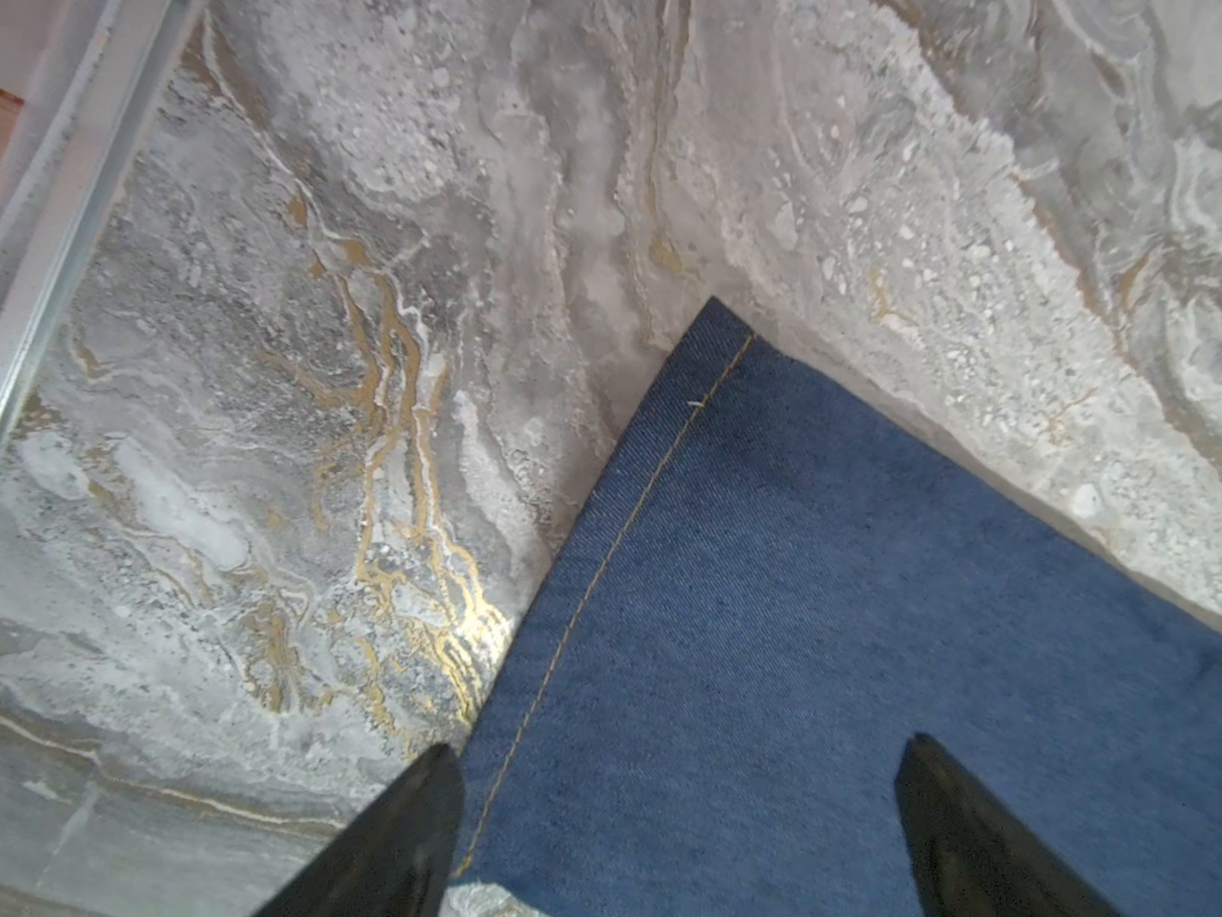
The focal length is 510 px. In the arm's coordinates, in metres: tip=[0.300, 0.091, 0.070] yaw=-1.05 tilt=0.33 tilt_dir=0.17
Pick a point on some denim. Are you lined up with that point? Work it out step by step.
Denim: at (797, 600)
Spot straight below the gripper: (648, 620)
Offset right in the picture ~ 0.046 m
Offset up in the picture ~ 0.004 m
Picture right, in the arm's axes = (cos(yaw), sin(yaw)) = (cos(-1.05), sin(-1.05)) = (0.498, -0.867)
Picture up, in the arm's axes = (-sin(yaw), cos(yaw)) = (0.867, 0.498)
Move = offset right * picture right + offset up * picture up = 0.046 * (0.498, -0.867) + 0.004 * (0.867, 0.498) = (0.026, -0.038) m
Goal = tip + move = (0.300, 0.091) + (0.026, -0.038) = (0.326, 0.053) m
Distance to move = sqrt(0.026**2 + (-0.038)**2) = 0.046 m
Lined up (within 0.02 m)? 0.046 >= 0.02, so no
